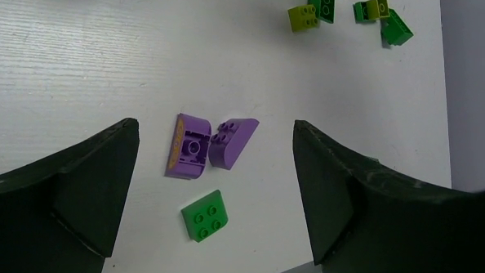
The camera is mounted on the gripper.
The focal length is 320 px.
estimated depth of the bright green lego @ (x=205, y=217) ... 32 cm
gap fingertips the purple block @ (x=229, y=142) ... 19 cm
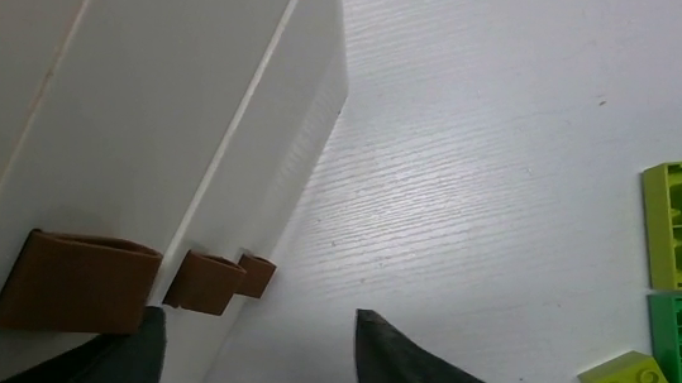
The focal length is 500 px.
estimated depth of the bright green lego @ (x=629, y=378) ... 25 cm
